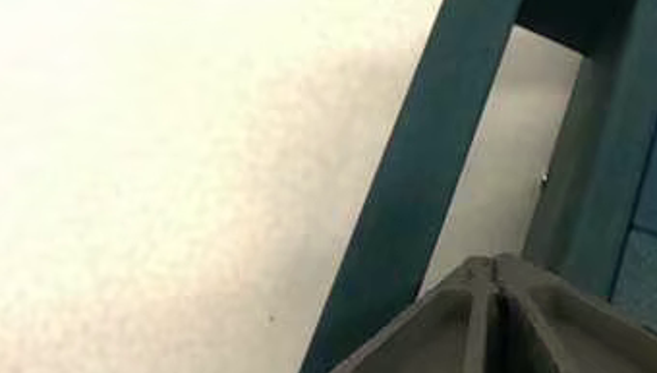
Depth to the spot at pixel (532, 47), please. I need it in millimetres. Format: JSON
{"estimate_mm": 251}
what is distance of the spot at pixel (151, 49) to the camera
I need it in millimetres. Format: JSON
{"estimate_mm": 259}
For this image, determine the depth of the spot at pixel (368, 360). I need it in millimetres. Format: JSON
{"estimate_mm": 96}
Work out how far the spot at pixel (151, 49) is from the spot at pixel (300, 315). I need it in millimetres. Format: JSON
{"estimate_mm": 92}
